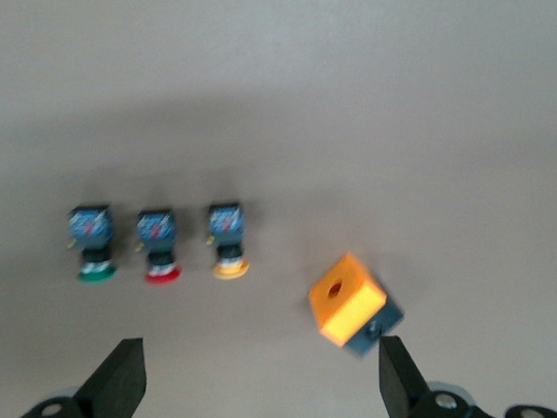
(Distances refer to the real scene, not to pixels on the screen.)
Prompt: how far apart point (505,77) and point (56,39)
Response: 466 mm.

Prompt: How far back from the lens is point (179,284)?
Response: 479 mm.

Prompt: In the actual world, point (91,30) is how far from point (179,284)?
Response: 285 mm.

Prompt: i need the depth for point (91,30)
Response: 377 mm.

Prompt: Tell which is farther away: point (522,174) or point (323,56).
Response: Point (522,174).

